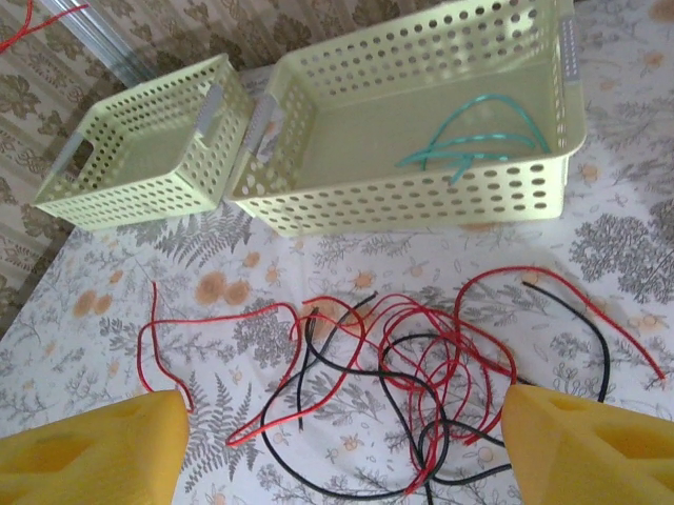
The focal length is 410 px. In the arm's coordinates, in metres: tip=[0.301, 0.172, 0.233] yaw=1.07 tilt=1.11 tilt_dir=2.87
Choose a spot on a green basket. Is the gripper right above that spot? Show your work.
Green basket: pixel (421, 202)
Going straight down, the gripper lands at: (491, 491)
Gap right in the image ≈ -0.002 m
Gap up in the image ≈ 0.200 m
Image right, in the arm's axes = (cos(yaw), sin(yaw)) = (cos(1.07), sin(1.07)) = (0.480, 0.877)
Image up, in the arm's axes = (-sin(yaw), cos(yaw)) = (-0.877, 0.480)
Move = gap right × image right + gap up × image up = -0.002 × (0.480, 0.877) + 0.200 × (-0.877, 0.480) = (-0.176, 0.094) m
Target = tip + move = (0.301, 0.172) + (-0.176, 0.094) = (0.125, 0.266) m
Length of the move = √((-0.176)² + 0.094²) = 0.200 m
Lined up (within 0.02 m)? 0.200 ≥ 0.02, so no
